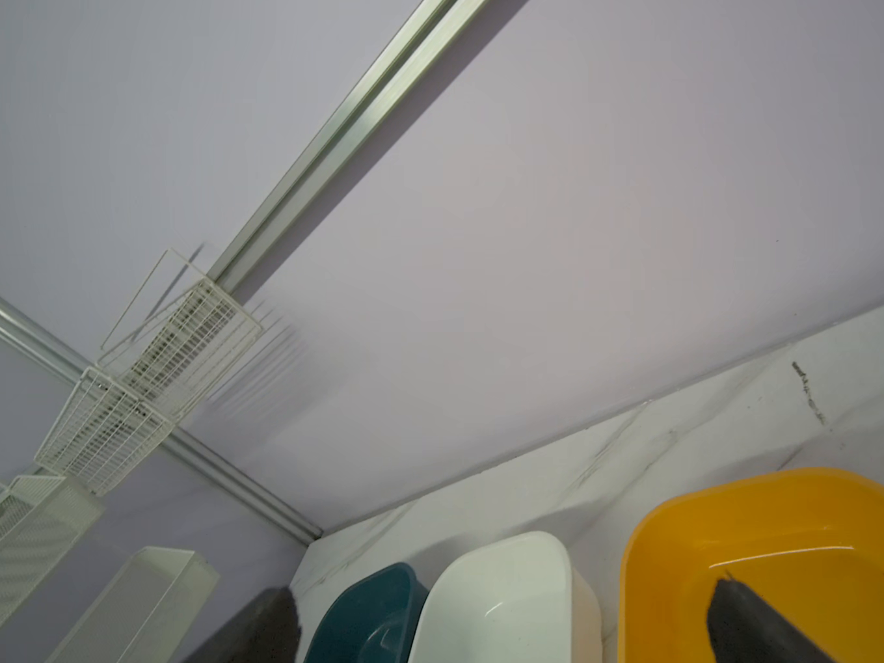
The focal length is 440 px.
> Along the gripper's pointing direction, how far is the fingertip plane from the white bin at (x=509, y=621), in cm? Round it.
About 20 centimetres.
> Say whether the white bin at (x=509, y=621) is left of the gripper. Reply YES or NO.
NO.
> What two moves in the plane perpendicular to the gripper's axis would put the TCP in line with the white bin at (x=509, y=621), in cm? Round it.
1 centimetre right, 30 centimetres down.
